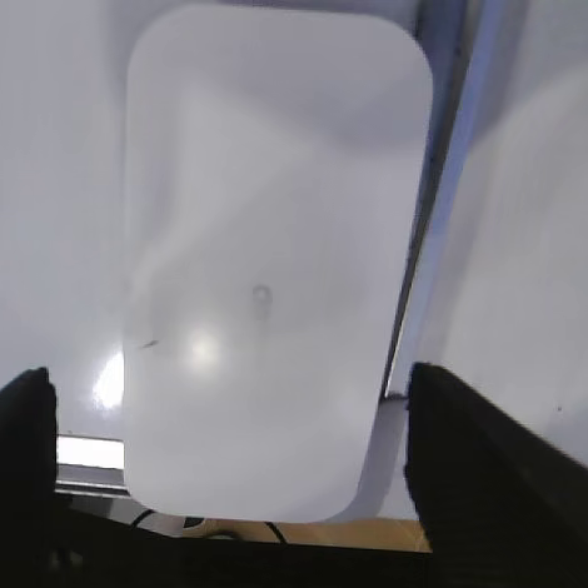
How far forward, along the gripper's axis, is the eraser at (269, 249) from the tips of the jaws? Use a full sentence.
The fingertips would draw even with the eraser at (269, 249) after a forward move of 2.4 cm.
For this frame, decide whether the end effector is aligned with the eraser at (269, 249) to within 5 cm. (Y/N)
Y
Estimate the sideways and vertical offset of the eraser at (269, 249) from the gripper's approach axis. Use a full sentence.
Aligning the claw with the eraser at (269, 249) in the gripper frame takes 0.9 cm to the right and 2.4 cm up.
